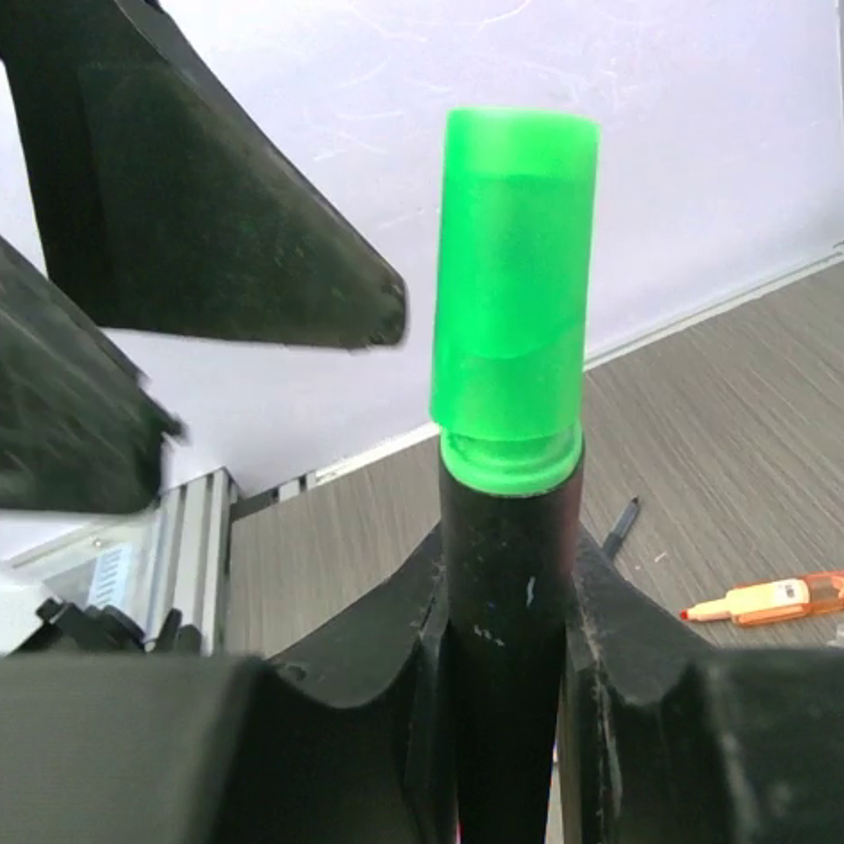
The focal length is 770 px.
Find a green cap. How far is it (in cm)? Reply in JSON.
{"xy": [518, 170], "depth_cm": 6.6}
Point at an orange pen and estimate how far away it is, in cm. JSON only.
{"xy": [818, 593], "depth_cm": 47.0}
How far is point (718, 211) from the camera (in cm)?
77.8
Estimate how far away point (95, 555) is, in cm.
74.7
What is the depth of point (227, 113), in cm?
13.4
